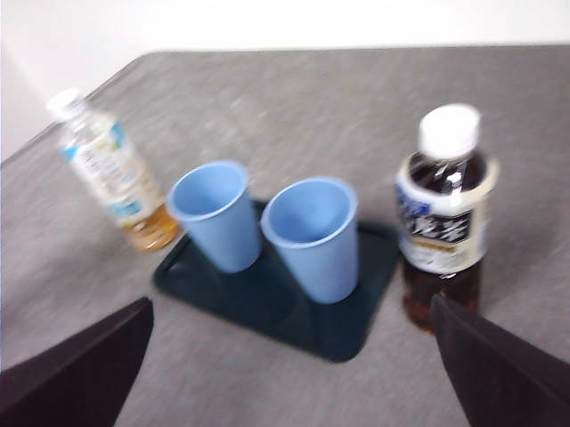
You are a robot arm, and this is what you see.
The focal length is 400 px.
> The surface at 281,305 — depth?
0.423 m.
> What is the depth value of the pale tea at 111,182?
0.451 m.
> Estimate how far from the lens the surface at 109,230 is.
0.587 m.
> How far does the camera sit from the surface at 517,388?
0.083 m.
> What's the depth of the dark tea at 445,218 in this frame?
0.251 m.
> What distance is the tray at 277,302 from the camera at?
0.427 m.
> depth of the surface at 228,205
0.395 m.
